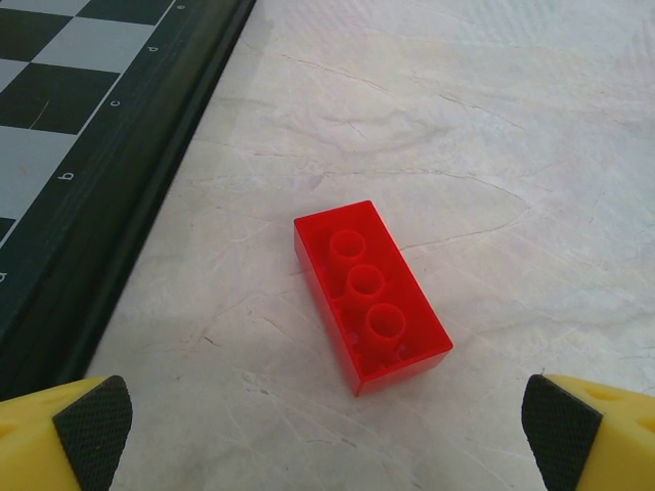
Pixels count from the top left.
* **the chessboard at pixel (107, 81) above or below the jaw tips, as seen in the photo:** above
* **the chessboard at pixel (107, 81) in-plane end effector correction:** 0.088 meters to the left and 0.062 meters up
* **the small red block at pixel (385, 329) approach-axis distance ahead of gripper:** 0.038 meters
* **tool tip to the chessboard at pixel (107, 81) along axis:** 0.109 meters
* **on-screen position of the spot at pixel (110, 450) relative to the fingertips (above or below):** below
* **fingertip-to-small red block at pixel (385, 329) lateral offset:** 0.020 meters to the right
